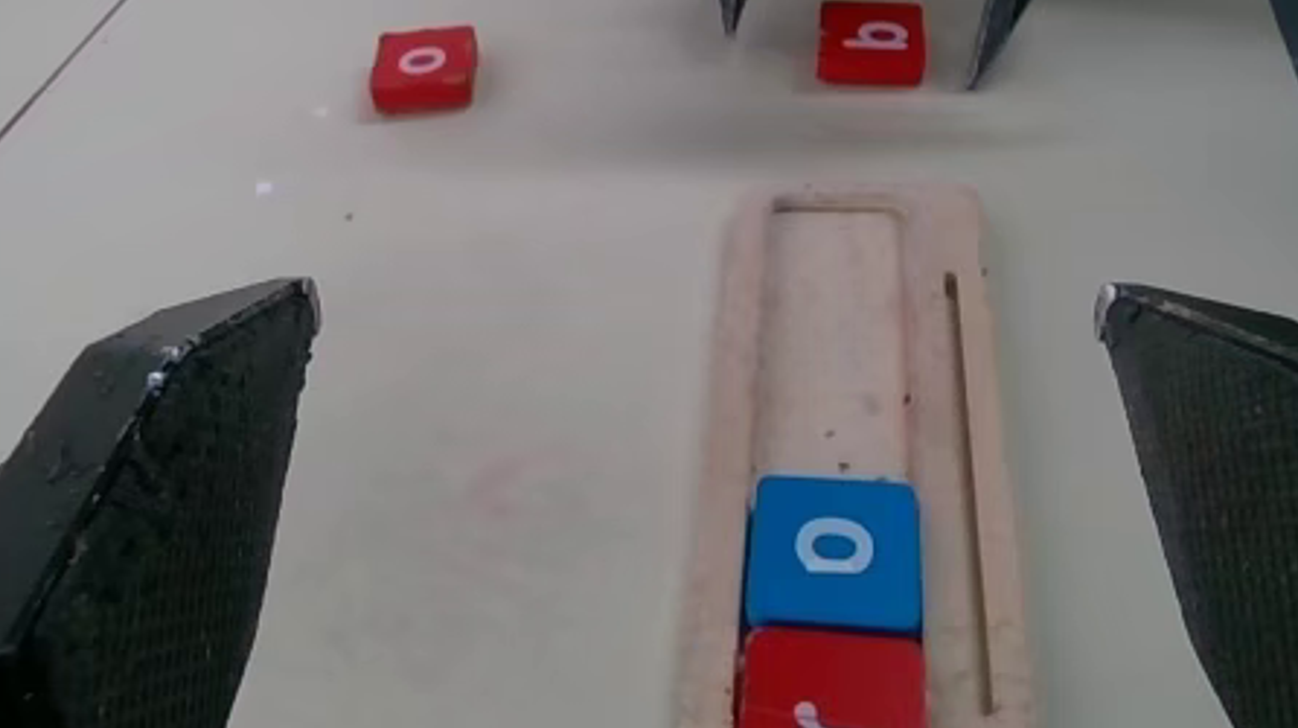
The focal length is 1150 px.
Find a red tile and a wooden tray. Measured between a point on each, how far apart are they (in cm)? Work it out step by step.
Red tile: at (833, 703), depth ≈ 18.8 cm
Wooden tray: at (854, 330), depth ≈ 25.3 cm
Difference in the image plane ≈ 5.9 cm
Depth difference = 25.3 - 18.8 = 6.5 cm
Straight-line distance = √(difference in the image plane² + depth difference²) = √(5.9² + 6.5²) = 8.8 cm
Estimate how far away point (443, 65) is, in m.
0.329
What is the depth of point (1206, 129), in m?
0.295
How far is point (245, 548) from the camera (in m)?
0.083
